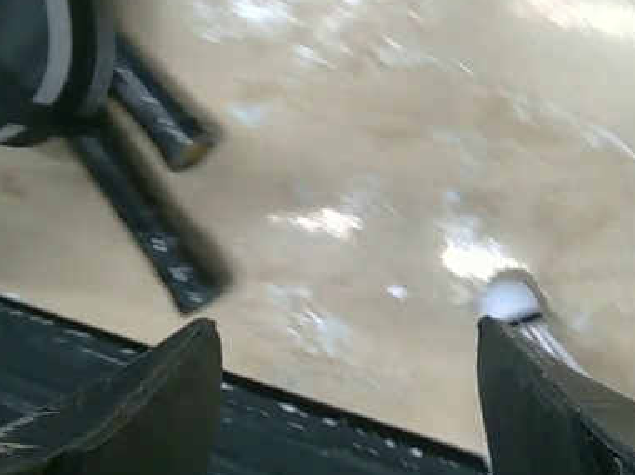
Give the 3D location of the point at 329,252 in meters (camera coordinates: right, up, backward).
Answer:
(0.006, -0.008, -0.333)

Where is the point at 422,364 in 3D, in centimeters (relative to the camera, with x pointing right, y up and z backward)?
(5.3, -6.4, -32.5)

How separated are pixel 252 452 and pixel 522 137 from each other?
0.724 ft

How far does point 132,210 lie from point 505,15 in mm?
204

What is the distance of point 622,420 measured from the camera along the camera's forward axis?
0.08 metres

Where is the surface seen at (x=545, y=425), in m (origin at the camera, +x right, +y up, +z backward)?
(0.033, -0.028, -0.093)

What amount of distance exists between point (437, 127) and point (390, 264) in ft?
0.23

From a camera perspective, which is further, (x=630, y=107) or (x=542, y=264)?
(x=542, y=264)

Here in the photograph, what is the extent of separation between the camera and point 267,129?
333 millimetres

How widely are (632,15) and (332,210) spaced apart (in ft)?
0.52

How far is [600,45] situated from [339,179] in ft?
0.43

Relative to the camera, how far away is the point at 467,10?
0.29 meters

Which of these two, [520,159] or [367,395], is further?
[367,395]

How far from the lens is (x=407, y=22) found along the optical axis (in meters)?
0.30

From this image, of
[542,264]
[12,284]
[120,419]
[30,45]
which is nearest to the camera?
[120,419]

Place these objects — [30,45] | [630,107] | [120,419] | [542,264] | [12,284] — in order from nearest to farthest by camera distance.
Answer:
[120,419], [630,107], [542,264], [30,45], [12,284]

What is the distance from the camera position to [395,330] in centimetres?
32.7

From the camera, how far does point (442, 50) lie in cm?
29.6

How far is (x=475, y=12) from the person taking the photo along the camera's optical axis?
28.9 centimetres

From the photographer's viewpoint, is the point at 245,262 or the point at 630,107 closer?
the point at 630,107

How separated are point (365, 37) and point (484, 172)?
8.4cm

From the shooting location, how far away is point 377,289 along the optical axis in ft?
1.07

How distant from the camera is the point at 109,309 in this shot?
0.39 meters
